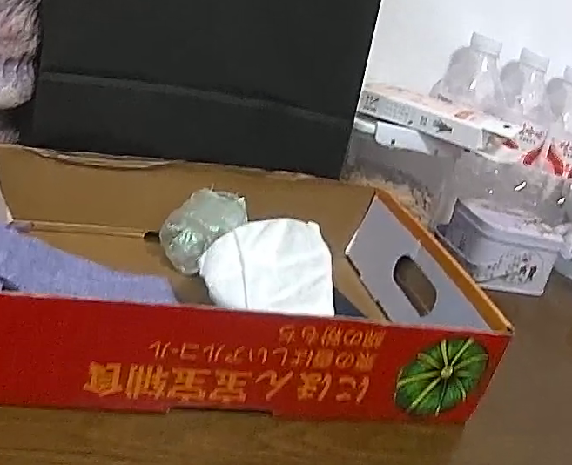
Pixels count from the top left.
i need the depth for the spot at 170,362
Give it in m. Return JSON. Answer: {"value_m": 0.312}
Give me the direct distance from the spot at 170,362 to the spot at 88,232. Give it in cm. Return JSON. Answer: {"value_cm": 22.5}
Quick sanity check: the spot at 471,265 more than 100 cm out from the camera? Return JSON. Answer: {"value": false}
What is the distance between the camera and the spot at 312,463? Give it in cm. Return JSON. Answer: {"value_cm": 32.2}
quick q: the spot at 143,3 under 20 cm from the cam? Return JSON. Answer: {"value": false}
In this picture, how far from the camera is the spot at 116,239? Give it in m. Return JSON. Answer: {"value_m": 0.503}
